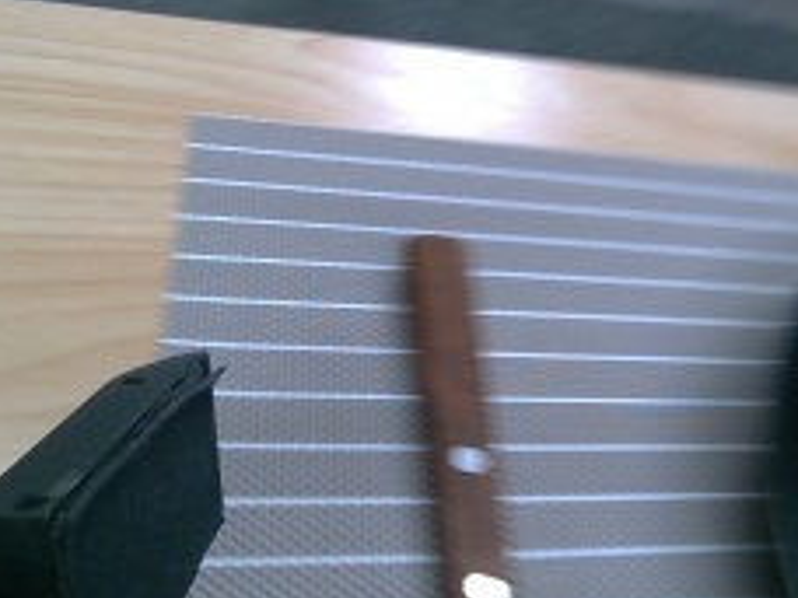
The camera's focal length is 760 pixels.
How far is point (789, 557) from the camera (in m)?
0.151
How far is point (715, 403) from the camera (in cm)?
20.0
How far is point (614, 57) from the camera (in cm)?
139.8
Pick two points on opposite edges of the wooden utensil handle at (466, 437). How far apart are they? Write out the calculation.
Physical span ≈ 1.3 cm
Edge pixels: (430, 443), (486, 435)
Span in pixels = √((486 − 430)² + (443 − 435)²) = 57 px
